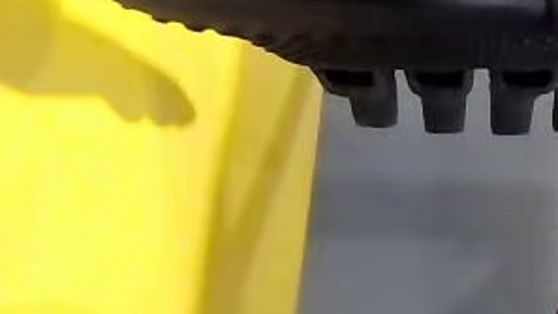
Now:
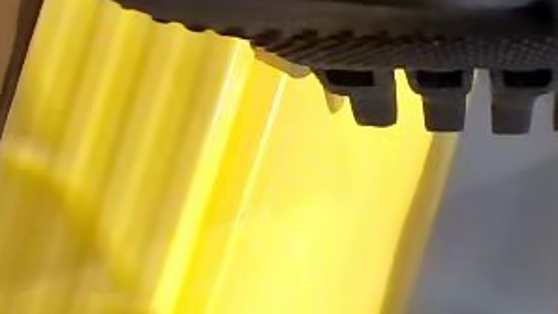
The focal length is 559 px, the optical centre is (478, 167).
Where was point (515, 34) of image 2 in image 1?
on the gripper
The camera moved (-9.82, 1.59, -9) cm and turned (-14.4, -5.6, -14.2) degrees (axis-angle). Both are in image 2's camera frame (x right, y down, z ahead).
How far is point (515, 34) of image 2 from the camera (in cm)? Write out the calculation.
In image 1: it moves with the camera, so can't triangulate
Depth by eye: about 6.5 cm
